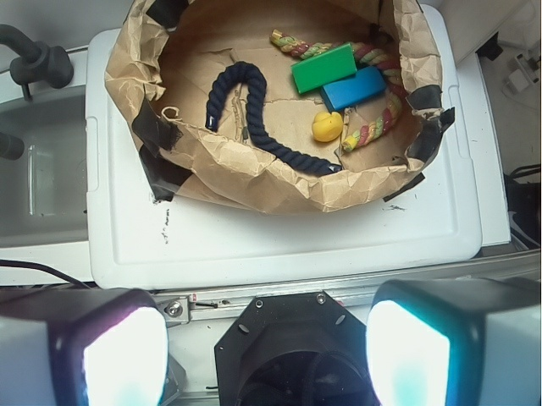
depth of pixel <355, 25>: 299 millimeters
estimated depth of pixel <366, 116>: 295 millimeters
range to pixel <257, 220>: 299 millimeters
